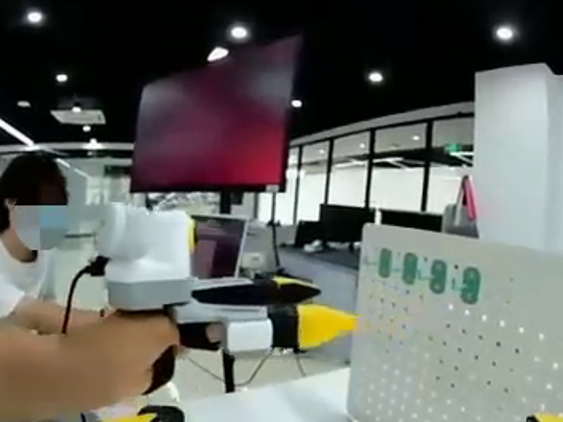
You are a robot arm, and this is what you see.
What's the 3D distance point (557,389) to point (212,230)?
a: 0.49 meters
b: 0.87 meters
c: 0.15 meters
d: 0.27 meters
b
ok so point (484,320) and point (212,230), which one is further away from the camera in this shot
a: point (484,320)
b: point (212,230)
b
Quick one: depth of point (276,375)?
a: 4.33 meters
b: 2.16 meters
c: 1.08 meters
b
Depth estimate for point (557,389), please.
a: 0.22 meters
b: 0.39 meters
a
